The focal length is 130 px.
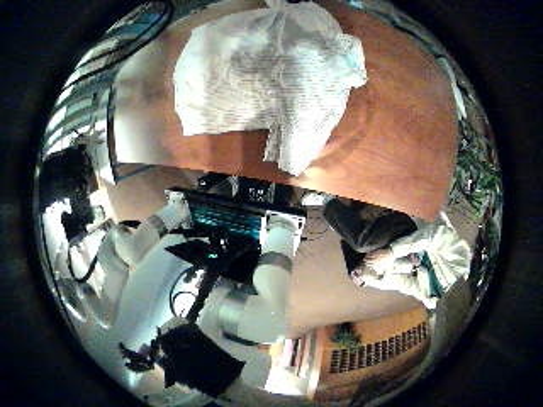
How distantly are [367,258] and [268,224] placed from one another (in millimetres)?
616

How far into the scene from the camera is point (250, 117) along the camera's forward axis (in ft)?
0.792

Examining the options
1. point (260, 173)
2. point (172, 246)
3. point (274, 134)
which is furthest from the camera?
point (172, 246)

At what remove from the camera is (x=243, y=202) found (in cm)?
43.6

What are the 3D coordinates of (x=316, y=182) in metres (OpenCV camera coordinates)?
(0.111, -0.042, 0.281)

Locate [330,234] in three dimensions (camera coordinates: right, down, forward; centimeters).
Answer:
(65.1, 36.1, 123.5)

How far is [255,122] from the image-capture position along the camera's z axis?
0.245 meters

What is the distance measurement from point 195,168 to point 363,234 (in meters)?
0.736

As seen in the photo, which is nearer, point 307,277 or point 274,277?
point 274,277

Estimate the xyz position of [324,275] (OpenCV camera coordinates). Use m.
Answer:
(0.804, 1.059, 1.546)

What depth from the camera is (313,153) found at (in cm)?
25.0

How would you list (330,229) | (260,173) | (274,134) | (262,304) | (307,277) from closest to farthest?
(262,304) → (274,134) → (260,173) → (330,229) → (307,277)

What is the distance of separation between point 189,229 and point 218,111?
20.29 inches

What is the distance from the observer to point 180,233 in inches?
19.88

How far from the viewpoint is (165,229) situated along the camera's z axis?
39.5 centimetres

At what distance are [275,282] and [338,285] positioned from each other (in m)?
2.099

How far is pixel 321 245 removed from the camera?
132.0 cm

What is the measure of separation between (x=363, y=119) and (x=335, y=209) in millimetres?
629

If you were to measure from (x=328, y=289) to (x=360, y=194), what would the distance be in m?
2.185

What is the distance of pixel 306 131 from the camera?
22.8 cm

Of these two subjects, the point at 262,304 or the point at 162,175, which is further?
the point at 162,175

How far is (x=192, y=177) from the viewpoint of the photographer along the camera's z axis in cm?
124.4

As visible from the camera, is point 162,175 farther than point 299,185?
Yes
